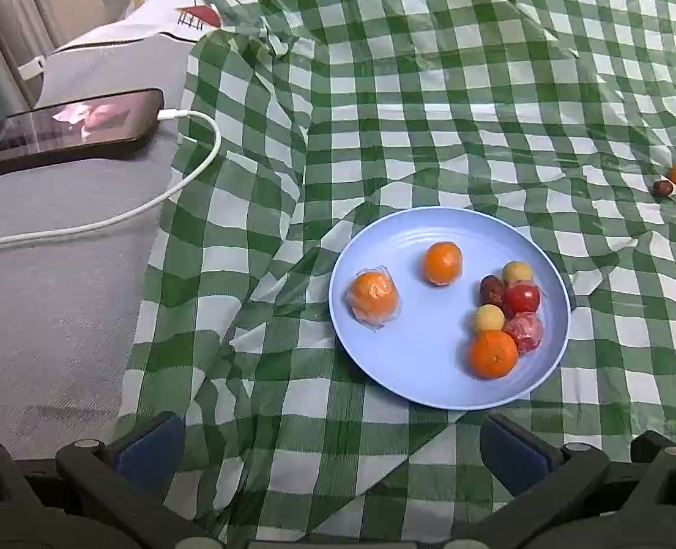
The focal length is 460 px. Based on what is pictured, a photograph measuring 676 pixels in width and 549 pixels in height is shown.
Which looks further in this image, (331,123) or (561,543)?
(331,123)

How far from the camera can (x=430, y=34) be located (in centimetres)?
53.6

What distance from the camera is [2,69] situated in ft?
1.938

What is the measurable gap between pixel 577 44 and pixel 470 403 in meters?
0.520

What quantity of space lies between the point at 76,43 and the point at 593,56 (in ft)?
2.115

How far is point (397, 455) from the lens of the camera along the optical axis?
28.6 cm

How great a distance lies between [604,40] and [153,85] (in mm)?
593

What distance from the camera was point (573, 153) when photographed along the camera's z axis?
0.491m

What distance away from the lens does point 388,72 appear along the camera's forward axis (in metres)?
0.578

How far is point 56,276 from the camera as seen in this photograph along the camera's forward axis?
0.740ft

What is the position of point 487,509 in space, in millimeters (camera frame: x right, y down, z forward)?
(101, 155, 262)

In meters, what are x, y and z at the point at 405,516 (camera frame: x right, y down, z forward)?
(0.044, 0.156, 0.263)

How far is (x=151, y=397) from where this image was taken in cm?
20.7

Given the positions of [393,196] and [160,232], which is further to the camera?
[393,196]

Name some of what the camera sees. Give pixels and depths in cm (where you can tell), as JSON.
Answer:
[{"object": "white charging cable", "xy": [106, 222]}, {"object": "green checked cloth", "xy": [471, 82], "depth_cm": 55.1}, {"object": "light blue plate", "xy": [410, 351], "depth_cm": 34.4}, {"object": "dark date", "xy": [662, 187], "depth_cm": 43.7}, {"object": "plastic-wrapped red fruit", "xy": [527, 331], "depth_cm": 32.0}, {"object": "phone", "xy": [68, 131], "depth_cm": 28.5}]

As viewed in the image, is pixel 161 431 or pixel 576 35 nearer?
pixel 161 431

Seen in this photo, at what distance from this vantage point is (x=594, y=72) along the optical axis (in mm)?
474

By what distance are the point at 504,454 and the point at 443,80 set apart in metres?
0.552
